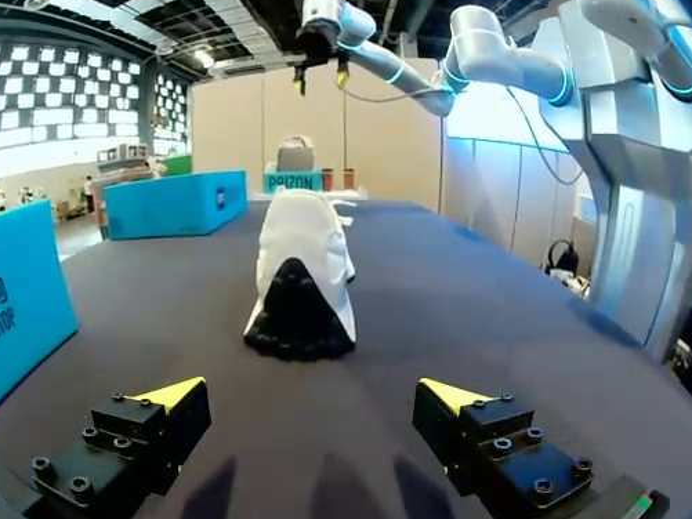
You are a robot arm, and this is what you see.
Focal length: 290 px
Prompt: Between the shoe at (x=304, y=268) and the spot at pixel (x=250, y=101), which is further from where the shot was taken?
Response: the spot at pixel (x=250, y=101)

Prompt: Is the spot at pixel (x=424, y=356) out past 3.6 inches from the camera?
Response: yes

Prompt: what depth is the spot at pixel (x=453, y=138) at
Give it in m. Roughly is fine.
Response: around 2.06 meters

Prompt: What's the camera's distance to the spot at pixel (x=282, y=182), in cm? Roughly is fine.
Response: around 194 centimeters

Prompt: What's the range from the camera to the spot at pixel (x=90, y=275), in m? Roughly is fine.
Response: around 0.35 meters

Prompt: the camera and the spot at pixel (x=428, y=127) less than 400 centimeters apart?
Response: yes

